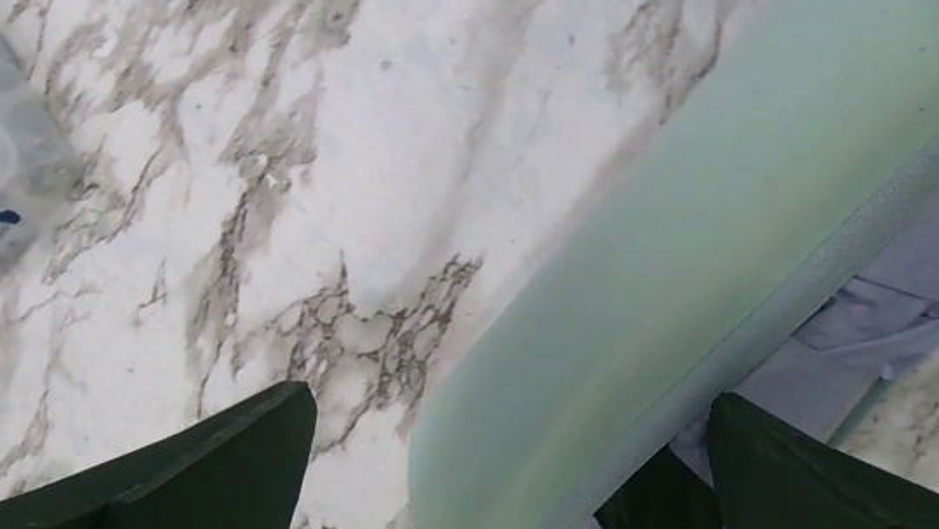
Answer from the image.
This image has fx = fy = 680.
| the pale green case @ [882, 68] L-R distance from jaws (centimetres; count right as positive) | 7.2 |
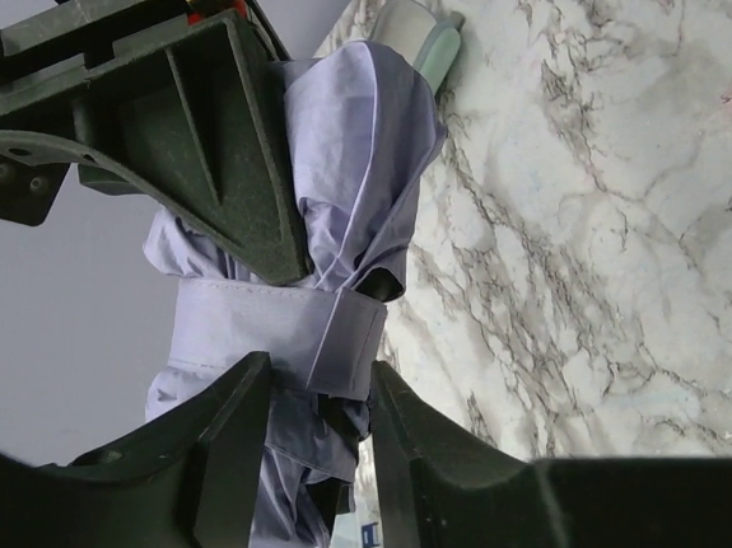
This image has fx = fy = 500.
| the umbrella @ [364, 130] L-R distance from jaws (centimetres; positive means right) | 1.4 |
